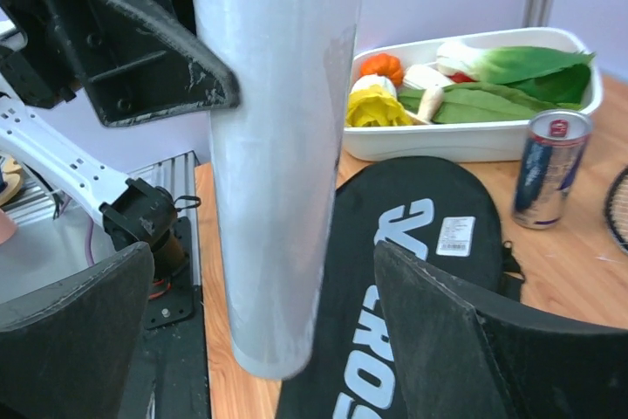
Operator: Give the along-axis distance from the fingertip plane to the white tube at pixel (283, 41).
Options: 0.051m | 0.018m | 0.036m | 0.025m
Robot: 0.036m
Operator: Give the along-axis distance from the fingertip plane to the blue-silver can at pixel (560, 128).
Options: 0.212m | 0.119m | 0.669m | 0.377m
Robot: 0.212m
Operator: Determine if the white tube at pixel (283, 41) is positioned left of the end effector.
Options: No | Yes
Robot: No
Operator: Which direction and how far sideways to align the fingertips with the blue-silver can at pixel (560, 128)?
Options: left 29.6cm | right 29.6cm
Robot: right 29.6cm
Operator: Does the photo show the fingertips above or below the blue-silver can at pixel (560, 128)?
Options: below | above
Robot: below
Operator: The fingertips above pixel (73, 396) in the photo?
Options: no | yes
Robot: yes
